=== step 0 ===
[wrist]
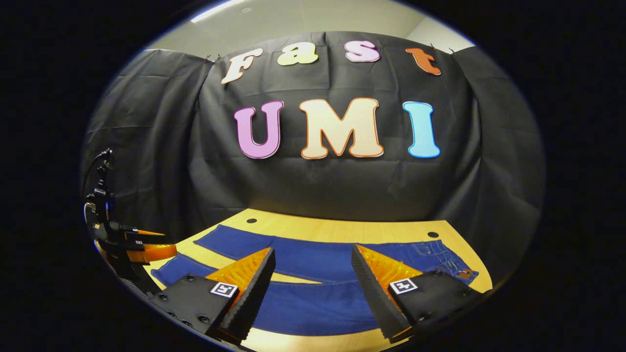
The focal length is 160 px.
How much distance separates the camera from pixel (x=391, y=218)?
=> Close to 701 mm.
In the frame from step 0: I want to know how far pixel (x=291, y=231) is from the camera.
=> 626 mm from the camera.
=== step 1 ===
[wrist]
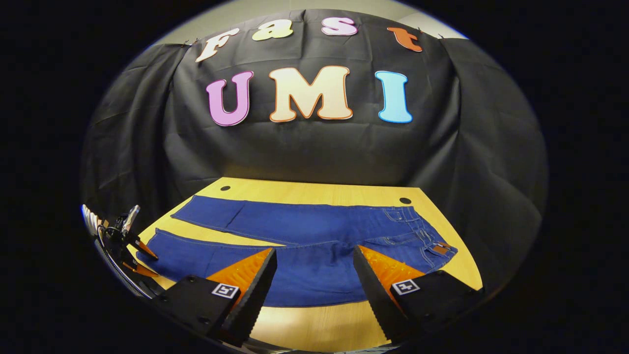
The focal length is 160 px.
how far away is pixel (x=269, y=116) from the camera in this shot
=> Around 657 mm.
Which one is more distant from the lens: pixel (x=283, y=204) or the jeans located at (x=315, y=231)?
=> That would be pixel (x=283, y=204).
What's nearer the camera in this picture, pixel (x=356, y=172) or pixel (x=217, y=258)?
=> pixel (x=217, y=258)
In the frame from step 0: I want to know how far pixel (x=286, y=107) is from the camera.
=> Pixel (x=286, y=107) sits about 669 mm away.
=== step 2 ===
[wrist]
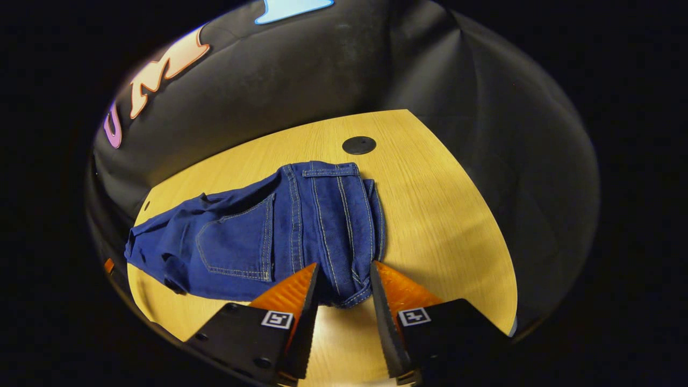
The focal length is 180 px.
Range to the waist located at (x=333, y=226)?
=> 155 mm.
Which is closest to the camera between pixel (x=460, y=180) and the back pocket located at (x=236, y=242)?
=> That would be the back pocket located at (x=236, y=242).
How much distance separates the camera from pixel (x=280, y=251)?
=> 155 mm or so.
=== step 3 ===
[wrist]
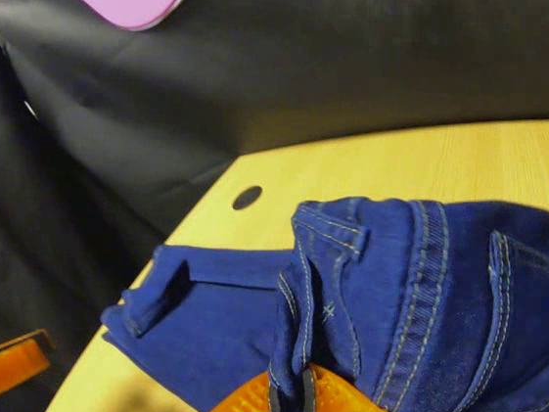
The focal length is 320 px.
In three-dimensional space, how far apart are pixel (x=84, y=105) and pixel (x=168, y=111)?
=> 220 mm or so.
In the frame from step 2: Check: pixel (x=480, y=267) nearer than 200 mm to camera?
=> yes
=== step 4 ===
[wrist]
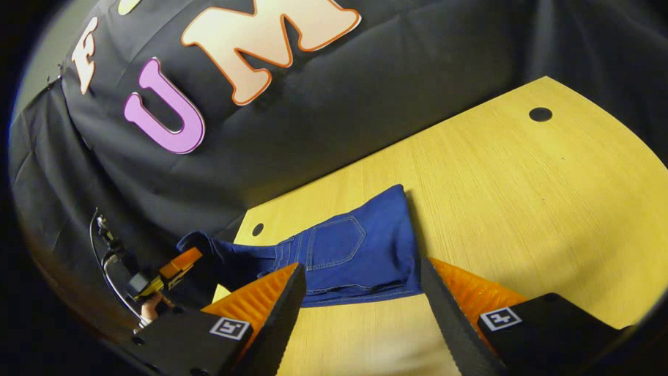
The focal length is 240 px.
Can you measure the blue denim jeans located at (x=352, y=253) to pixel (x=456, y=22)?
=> Best guess: 592 mm.
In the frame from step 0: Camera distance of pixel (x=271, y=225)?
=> It's 673 mm away.
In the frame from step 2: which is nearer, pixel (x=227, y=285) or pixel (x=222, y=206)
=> pixel (x=227, y=285)
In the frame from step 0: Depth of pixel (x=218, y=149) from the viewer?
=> It's roughly 761 mm from the lens.
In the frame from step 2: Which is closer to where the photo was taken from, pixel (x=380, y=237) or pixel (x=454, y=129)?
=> Pixel (x=380, y=237) is closer.
